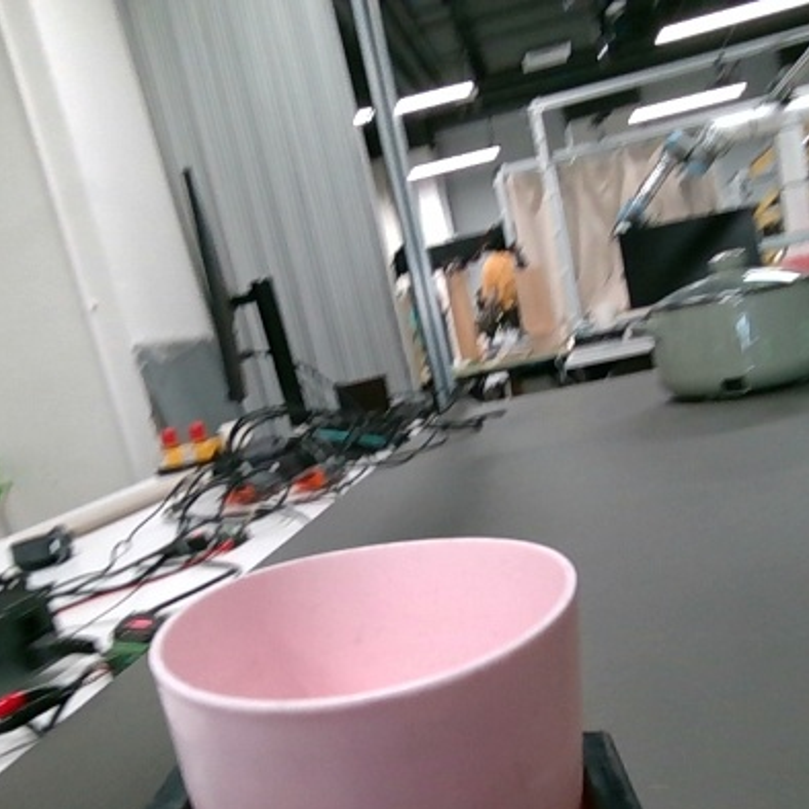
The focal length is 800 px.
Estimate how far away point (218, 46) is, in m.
2.708
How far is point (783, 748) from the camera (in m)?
0.288
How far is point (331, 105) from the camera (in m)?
2.707
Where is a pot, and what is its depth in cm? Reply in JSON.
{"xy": [736, 333], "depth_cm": 105.9}
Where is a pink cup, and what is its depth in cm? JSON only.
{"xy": [372, 703], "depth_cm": 9.5}
